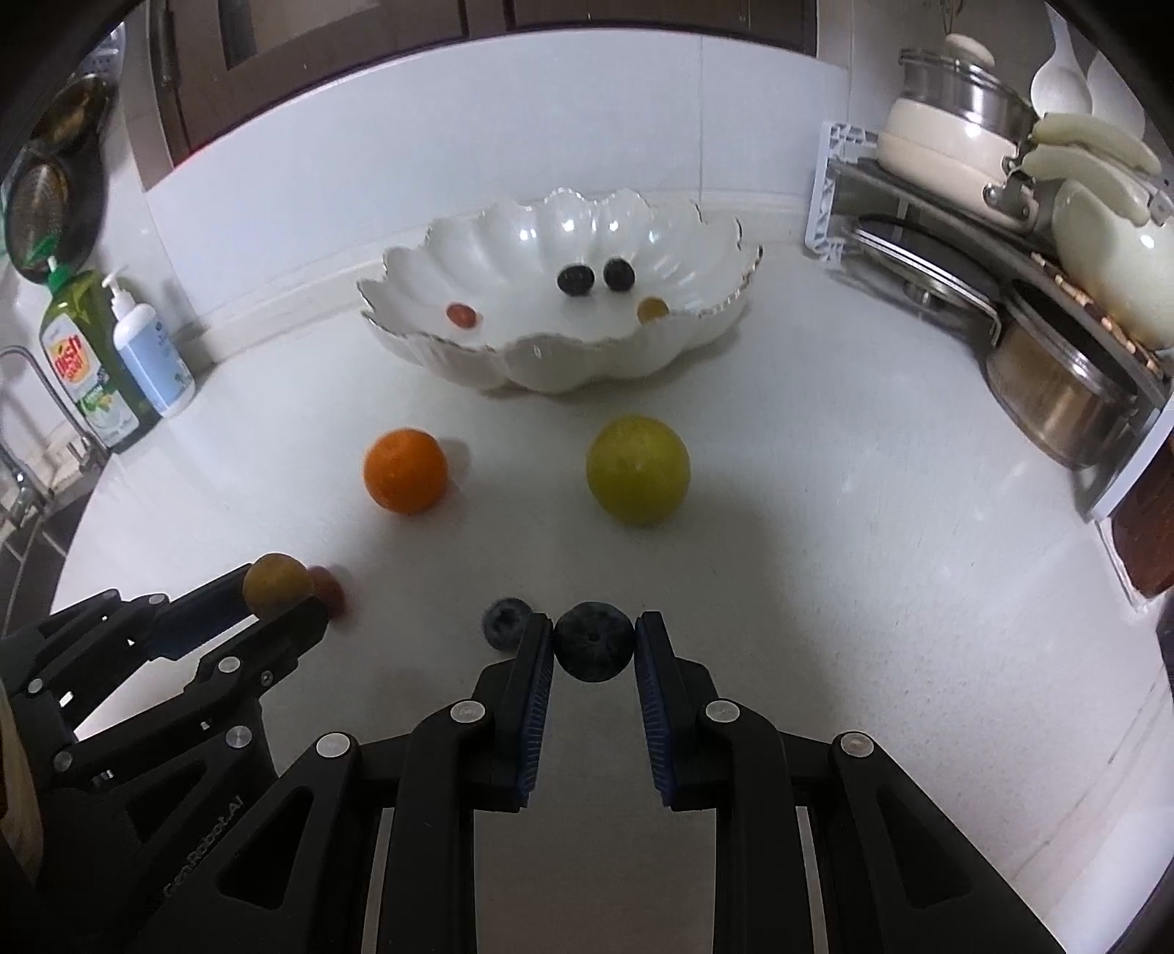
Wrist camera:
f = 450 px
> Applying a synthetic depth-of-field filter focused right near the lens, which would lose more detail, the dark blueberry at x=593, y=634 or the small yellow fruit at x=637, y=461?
the small yellow fruit
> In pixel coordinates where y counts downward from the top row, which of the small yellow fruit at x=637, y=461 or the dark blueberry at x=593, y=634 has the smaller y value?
the small yellow fruit
